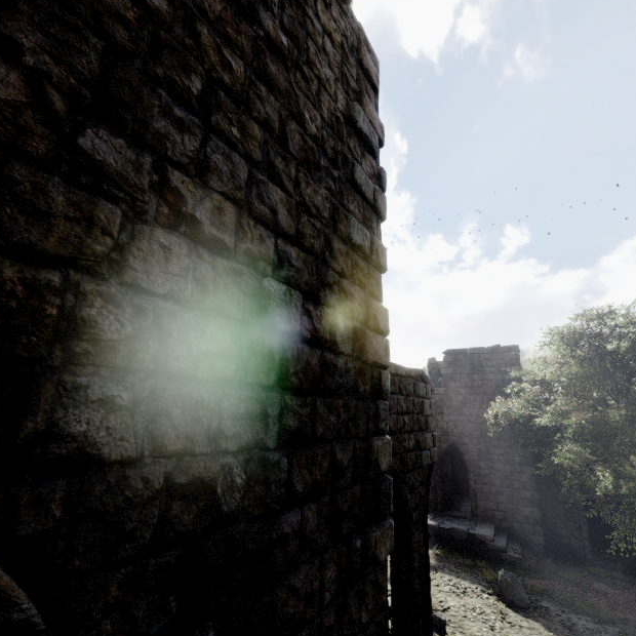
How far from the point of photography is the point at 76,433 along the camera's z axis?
1.37m

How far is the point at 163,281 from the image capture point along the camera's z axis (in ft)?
5.88

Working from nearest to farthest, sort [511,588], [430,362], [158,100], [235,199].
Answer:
[158,100], [235,199], [511,588], [430,362]

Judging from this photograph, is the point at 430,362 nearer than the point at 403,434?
No

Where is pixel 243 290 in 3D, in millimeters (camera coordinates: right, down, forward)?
(-518, -187, 2281)

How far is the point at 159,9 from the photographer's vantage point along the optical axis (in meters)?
2.00

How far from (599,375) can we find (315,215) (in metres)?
15.3

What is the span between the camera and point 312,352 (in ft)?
9.41

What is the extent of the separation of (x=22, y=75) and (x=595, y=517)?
28.0m

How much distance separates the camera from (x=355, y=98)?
4.42 meters

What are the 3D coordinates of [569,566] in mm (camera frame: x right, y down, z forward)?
(12283, 12154, 15971)

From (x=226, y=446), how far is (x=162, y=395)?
541 millimetres

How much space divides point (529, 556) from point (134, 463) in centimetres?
2116

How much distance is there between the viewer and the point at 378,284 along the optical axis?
428 centimetres

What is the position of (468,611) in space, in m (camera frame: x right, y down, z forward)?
(4.88, 9.56, 10.58)

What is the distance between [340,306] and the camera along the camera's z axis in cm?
338

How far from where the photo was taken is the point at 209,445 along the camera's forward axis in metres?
1.90

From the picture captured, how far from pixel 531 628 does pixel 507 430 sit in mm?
10144

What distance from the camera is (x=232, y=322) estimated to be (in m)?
2.16

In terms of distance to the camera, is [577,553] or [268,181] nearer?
[268,181]

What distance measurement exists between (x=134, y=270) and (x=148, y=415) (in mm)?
740

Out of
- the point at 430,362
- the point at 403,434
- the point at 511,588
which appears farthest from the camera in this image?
the point at 430,362

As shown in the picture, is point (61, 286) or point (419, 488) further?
point (419, 488)
